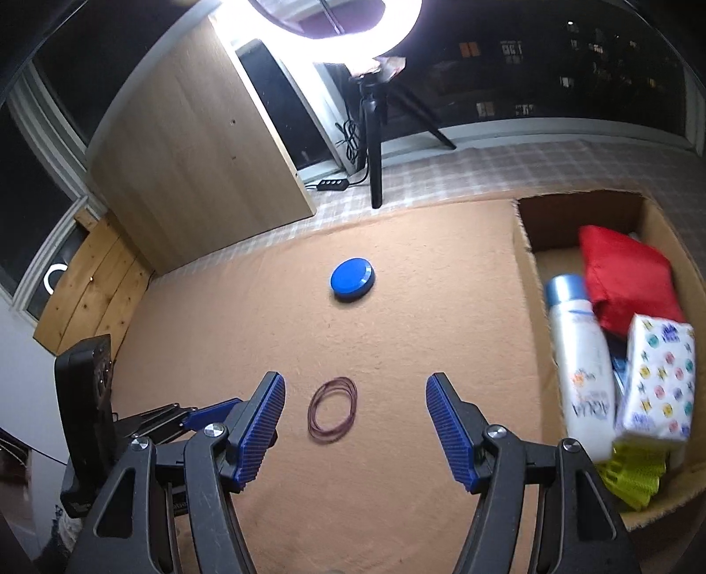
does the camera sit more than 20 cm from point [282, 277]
yes
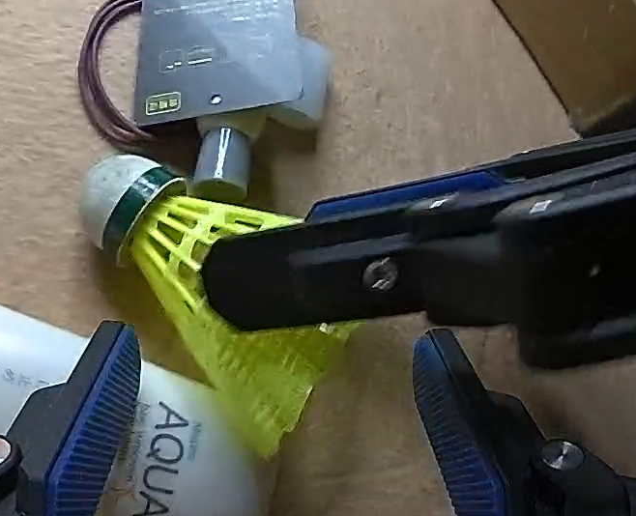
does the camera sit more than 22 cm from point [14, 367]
no
